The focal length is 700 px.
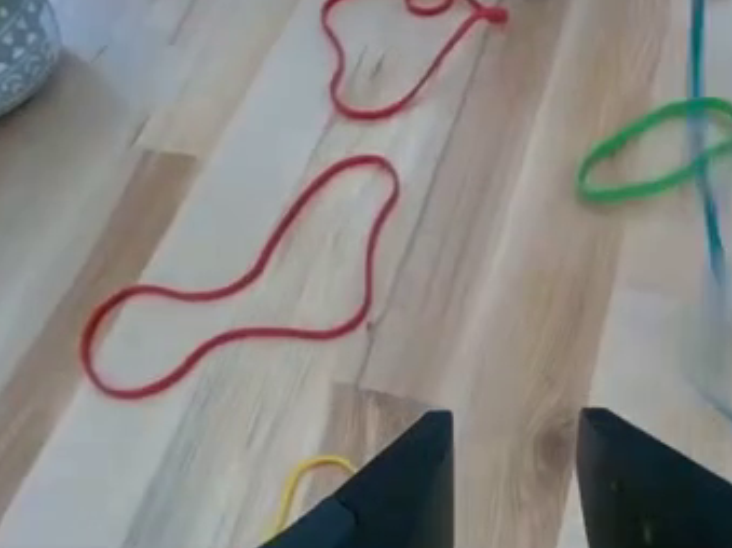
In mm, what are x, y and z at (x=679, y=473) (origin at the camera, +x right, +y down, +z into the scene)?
(37, 23, 77)

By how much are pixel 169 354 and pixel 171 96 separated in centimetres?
13.6

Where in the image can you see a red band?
[249, 279]

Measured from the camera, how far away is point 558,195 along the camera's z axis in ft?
0.868

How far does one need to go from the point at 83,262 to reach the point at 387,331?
0.425ft

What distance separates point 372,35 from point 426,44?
0.027 meters

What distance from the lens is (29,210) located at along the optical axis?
31.5 cm

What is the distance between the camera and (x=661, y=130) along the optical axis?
0.271 m

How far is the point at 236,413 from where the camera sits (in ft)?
0.796

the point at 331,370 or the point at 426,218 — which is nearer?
the point at 331,370

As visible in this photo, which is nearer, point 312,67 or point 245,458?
point 245,458

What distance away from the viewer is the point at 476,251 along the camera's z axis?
10.15 inches

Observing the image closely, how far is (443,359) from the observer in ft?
0.777

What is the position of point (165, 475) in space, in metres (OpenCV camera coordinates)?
(-0.065, 0.067, 0.236)

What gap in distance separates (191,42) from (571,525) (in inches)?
11.14

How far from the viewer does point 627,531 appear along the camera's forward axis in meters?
0.078

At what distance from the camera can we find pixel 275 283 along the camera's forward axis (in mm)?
268
